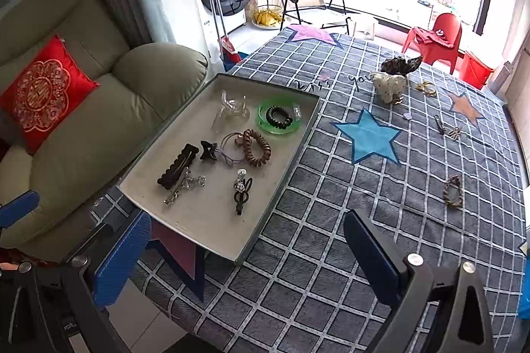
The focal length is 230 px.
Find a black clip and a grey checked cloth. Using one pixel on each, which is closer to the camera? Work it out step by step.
Black clip: at (185, 158), depth ≈ 35.0 cm
Grey checked cloth: at (301, 309), depth ≈ 20.5 cm
Depths: 20.5 < 35.0
Closer: grey checked cloth
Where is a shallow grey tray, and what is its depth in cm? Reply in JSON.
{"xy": [204, 215], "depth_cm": 29.4}
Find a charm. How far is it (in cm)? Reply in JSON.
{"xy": [189, 180], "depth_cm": 32.6}
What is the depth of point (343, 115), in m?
0.385
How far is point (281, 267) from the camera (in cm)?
24.2
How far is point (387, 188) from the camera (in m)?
0.284
